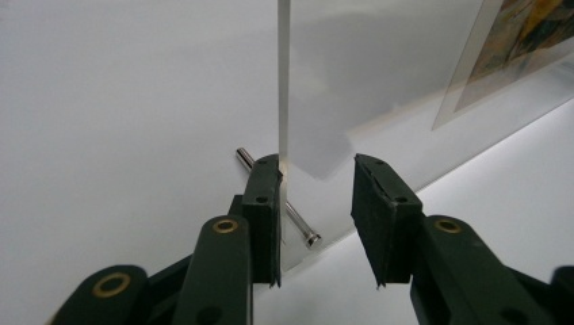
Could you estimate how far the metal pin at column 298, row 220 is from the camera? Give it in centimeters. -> 9.0 centimeters.
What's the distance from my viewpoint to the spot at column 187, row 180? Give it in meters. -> 0.153 meters.
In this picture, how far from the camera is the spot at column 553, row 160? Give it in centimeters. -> 19.9 centimeters.
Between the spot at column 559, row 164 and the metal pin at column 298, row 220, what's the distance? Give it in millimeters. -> 210 millimeters.
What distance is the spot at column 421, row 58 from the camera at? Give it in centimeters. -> 7.9 centimeters.
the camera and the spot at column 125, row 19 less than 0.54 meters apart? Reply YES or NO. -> YES.
